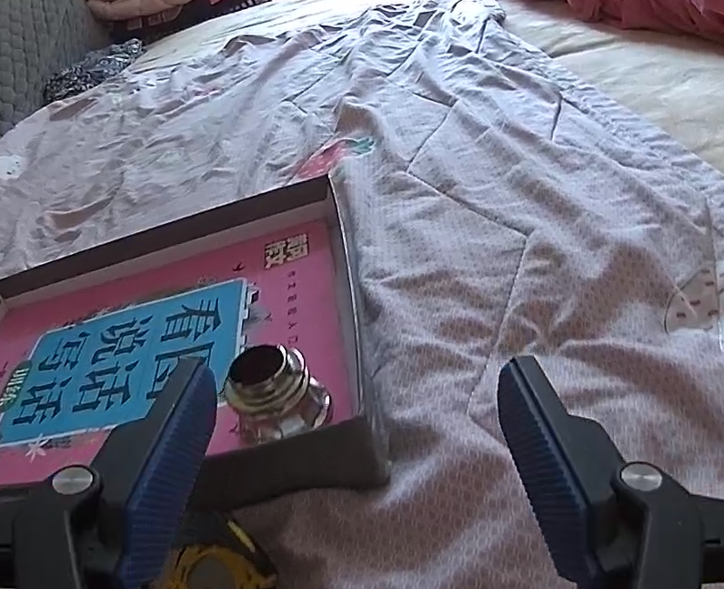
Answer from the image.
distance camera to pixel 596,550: 6.9 cm
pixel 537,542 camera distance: 17.1 cm
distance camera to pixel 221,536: 17.1 cm
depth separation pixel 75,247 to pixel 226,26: 95.9 cm
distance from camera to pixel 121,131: 73.4 cm
